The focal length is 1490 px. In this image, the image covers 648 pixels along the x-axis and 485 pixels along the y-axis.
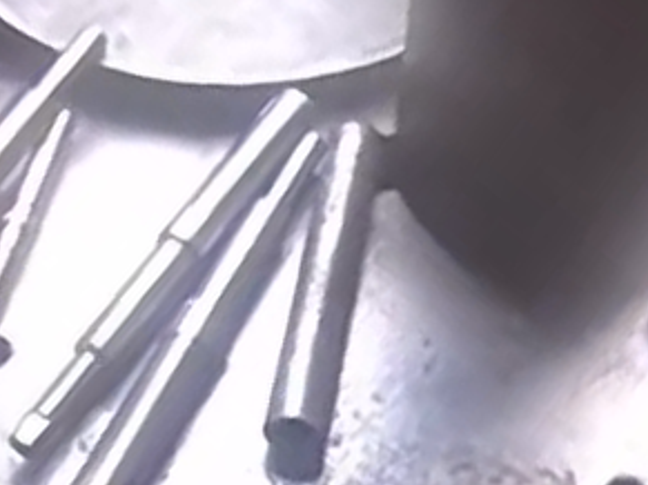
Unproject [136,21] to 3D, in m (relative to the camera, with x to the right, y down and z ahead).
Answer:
(-0.078, -0.092, 0.620)

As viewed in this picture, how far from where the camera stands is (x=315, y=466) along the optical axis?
20.06 inches

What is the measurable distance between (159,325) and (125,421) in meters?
0.040

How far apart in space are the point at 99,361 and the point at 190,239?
5.9 centimetres

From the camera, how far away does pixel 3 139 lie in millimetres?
567

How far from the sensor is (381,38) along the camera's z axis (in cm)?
60.7

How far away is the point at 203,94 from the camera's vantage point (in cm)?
60.0

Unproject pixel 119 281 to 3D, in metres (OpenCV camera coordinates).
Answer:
(-0.074, 0.014, 0.539)

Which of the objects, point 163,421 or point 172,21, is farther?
point 172,21

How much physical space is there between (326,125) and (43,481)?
0.607 ft

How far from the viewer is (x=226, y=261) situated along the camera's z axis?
0.539 meters

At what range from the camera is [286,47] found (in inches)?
23.98

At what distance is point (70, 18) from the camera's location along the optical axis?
2.046 feet

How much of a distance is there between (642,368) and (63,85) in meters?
0.247

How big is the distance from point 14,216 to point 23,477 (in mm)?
107

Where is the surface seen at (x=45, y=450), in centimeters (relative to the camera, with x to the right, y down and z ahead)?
(-9.4, 7.0, 50.3)

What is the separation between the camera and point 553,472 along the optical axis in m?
0.508

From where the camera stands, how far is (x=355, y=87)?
60.1 centimetres

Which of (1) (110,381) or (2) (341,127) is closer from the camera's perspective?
(1) (110,381)

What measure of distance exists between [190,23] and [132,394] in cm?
18.1
